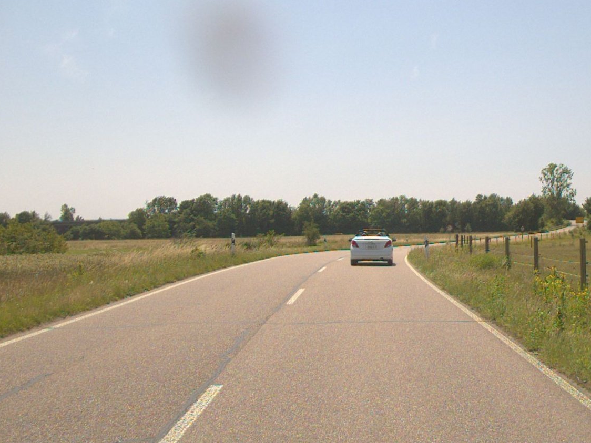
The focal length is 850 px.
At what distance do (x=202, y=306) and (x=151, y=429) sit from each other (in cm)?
974

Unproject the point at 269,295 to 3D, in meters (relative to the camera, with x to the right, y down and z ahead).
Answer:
(-0.54, 1.51, 18.22)

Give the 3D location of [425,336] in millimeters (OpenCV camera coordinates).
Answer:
(1759, 1497, 11453)

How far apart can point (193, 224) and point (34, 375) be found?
63.2 m

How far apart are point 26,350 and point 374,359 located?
4.33 metres

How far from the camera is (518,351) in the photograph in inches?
396

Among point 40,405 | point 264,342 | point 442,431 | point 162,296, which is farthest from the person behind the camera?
point 162,296

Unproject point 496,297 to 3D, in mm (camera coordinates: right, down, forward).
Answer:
(3462, 1256, 14443)

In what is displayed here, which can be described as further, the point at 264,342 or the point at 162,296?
the point at 162,296

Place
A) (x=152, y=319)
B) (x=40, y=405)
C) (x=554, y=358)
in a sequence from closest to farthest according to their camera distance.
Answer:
(x=40, y=405), (x=554, y=358), (x=152, y=319)

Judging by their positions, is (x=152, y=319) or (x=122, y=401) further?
(x=152, y=319)

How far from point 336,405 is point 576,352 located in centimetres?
299

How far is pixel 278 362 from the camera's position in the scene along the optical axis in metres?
9.47

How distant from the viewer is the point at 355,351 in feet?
33.1

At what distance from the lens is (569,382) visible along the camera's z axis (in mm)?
8025

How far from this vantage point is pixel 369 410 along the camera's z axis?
6831 millimetres

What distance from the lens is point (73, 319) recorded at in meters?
14.0

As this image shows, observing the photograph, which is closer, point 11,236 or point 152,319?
point 152,319

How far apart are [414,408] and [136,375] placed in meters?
3.16

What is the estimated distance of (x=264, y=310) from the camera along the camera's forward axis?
48.9ft

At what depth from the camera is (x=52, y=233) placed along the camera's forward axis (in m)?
69.8

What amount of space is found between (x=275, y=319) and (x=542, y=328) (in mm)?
4595

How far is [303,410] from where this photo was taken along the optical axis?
7.03 metres
